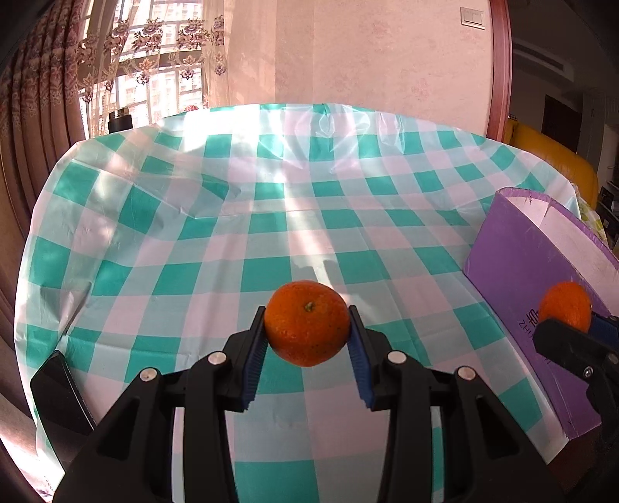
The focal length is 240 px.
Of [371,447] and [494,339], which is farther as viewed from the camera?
[494,339]

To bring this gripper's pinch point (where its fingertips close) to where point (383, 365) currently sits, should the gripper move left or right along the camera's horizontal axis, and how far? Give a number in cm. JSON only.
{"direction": "right", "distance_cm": 2.7}

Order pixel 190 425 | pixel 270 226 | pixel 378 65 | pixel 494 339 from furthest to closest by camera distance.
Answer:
pixel 378 65 > pixel 270 226 > pixel 494 339 > pixel 190 425

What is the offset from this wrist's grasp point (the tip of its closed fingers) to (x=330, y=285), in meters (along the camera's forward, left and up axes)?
(0.126, -0.024, 0.001)

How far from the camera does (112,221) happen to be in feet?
0.778

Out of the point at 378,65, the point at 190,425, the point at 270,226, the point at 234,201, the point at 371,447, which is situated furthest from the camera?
the point at 378,65

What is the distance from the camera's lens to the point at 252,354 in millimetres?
83

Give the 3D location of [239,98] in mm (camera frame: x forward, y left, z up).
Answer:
(926, 326, 743)

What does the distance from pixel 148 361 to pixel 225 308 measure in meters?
0.099

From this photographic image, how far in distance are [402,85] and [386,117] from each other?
42.1 centimetres

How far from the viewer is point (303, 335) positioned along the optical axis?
0.306ft

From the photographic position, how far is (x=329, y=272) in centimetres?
27.3

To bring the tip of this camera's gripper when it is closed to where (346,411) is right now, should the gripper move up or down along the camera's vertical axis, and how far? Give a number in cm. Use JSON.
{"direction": "down", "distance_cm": 8.4}

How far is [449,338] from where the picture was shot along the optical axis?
0.196m

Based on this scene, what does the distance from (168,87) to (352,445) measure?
157.1 centimetres

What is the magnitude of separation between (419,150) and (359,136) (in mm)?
150

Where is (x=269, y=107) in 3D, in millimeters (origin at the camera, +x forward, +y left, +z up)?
(430, 82, 311)

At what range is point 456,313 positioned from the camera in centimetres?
22.1

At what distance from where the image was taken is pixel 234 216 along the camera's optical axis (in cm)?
37.2

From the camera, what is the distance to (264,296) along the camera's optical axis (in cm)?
24.2

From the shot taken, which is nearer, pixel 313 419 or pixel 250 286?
pixel 313 419

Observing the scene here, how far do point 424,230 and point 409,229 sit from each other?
2.8cm

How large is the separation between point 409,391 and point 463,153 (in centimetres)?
60.5

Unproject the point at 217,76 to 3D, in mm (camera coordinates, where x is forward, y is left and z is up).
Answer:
(886, 458, 898)

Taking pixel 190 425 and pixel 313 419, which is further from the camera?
pixel 313 419

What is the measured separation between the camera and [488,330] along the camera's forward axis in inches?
7.76

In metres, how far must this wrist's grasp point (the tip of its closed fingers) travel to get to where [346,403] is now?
0.089
